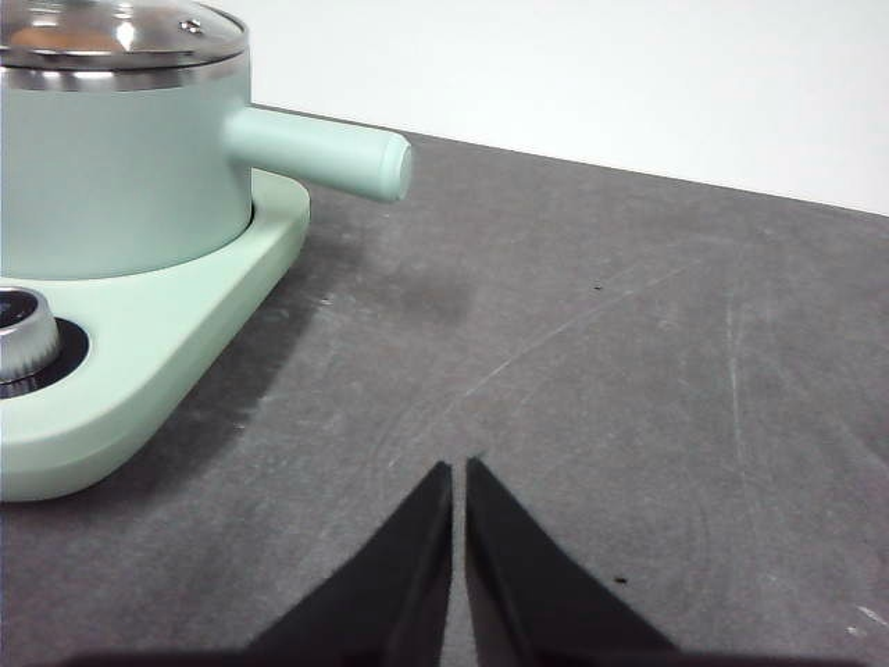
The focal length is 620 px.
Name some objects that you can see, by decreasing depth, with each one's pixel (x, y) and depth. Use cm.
- mint green stove: [147, 209]; 27.2 cm
- mint green pot: [122, 171]; 25.6 cm

